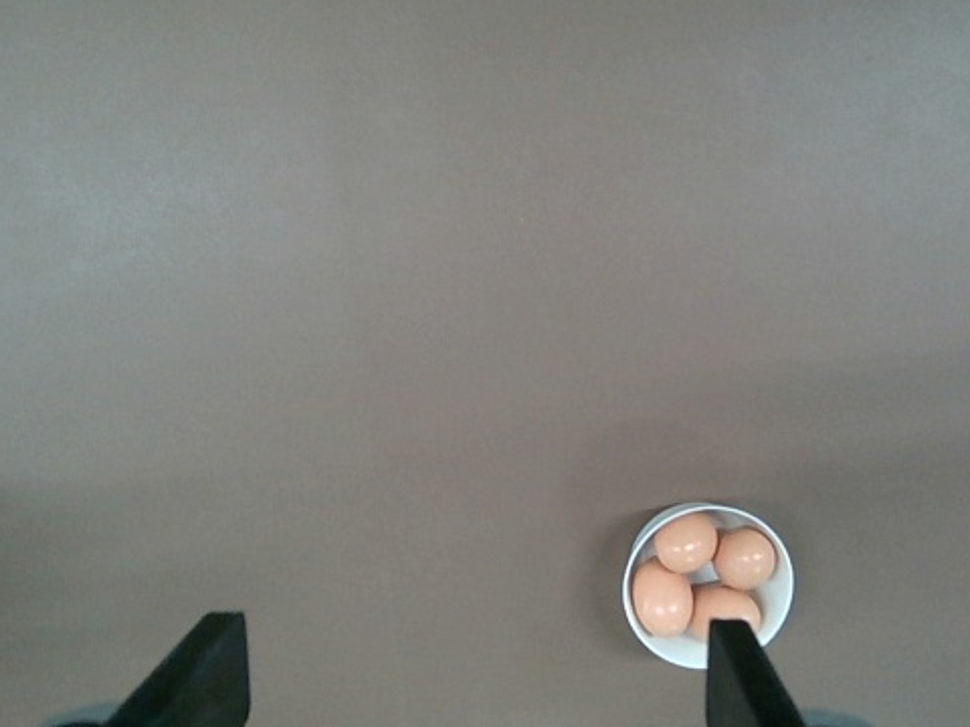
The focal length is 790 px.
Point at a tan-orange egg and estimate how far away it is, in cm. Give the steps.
Pixel: (744, 558)
Edges: (714, 558), (777, 558)
Span in pixels = 777 - 714 = 63 px
Actual span: about 4.3 cm
Depth = focal length * actual span / span in pixels = 790 * 4.3 / 63 = 53.9 cm
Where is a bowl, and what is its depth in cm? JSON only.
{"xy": [686, 651], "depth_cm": 54.5}
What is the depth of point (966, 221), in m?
0.56
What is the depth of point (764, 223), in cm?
55.4
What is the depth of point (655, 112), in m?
0.54
